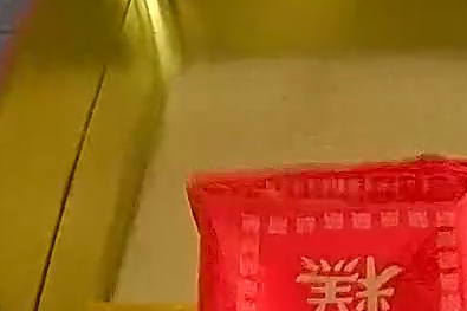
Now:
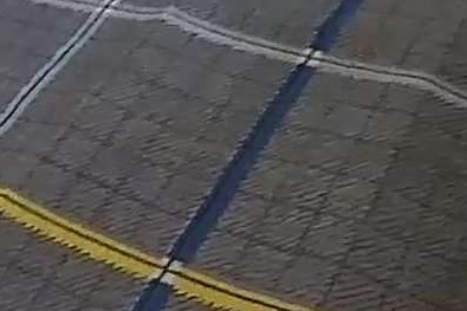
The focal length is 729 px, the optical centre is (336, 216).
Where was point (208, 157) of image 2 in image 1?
out of view
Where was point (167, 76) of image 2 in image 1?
out of view
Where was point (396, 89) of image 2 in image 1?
out of view
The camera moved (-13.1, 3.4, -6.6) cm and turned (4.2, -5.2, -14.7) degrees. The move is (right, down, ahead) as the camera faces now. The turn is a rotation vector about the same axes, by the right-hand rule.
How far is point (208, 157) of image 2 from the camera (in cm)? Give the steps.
Same point in image 1: out of view, so can't triangulate
Depth by eye ≈ 25.5 cm
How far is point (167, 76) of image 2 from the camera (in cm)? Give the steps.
Same point in image 1: out of view, so can't triangulate
Depth by eye ≈ 28.0 cm
